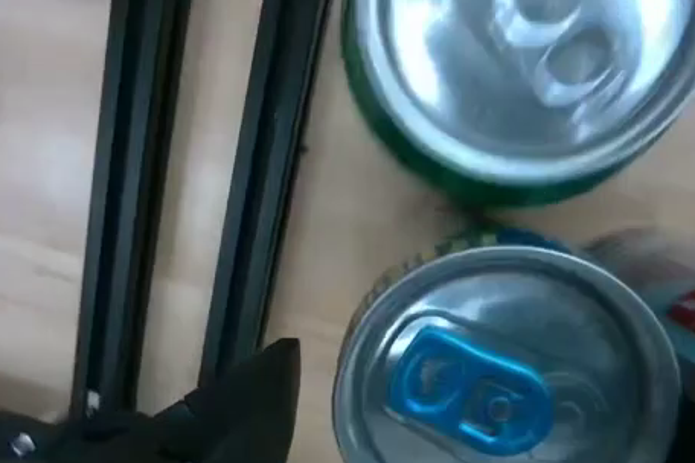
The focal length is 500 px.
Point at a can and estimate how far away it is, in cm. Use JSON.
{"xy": [506, 392], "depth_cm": 7.6}
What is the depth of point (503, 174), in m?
0.082
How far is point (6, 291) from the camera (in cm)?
22.3
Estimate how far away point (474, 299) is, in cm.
7.7
